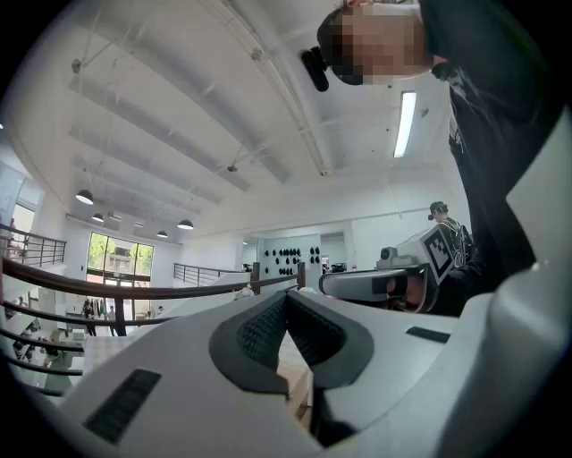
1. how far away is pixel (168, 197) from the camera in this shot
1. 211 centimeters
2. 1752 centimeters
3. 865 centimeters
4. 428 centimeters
4.
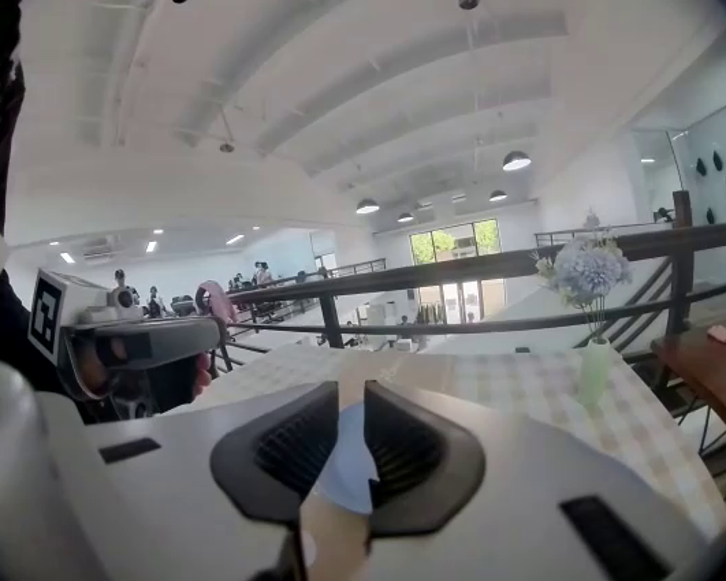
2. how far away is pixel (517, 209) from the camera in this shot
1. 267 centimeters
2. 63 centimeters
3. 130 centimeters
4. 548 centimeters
4.
